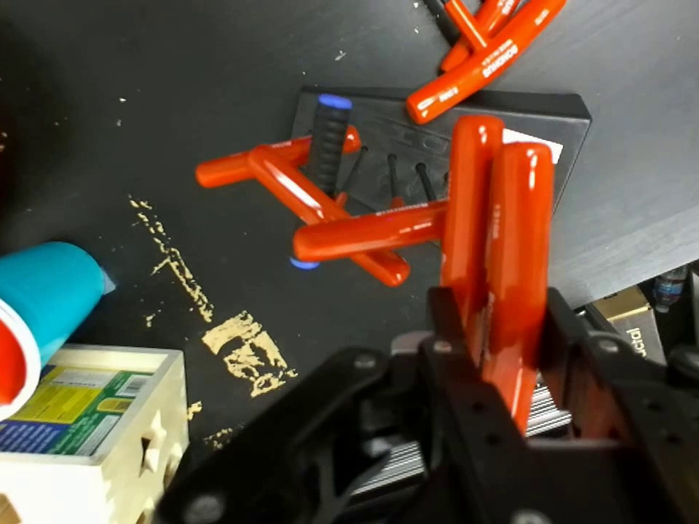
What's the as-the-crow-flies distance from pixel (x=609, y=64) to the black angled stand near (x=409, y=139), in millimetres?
156
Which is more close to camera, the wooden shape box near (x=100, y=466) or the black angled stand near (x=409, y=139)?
wooden shape box
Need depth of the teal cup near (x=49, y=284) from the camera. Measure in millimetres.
378
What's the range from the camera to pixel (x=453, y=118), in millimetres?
372
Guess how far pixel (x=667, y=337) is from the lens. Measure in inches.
50.9
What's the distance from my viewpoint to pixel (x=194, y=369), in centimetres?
47.5
